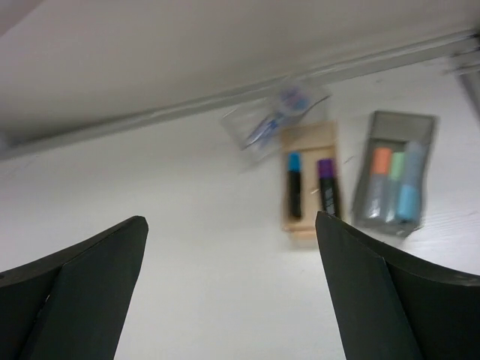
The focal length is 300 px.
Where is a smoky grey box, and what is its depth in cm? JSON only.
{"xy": [394, 124], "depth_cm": 41.7}
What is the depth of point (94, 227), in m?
0.56
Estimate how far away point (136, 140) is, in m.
0.62
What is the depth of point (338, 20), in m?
0.47
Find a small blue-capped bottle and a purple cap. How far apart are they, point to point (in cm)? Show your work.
Small blue-capped bottle: pixel (289, 101), depth ≈ 45.6 cm
Purple cap: pixel (325, 168), depth ≈ 44.9 cm
Gap in the image plane ≈ 11.6 cm
Depth gap = 45.6 − 44.9 = 0.7 cm
Total distance = √(gap in the image plane² + depth gap²) = √(11.6² + 0.7²) = 11.6 cm
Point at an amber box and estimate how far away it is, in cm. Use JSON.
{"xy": [309, 217], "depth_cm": 44.5}
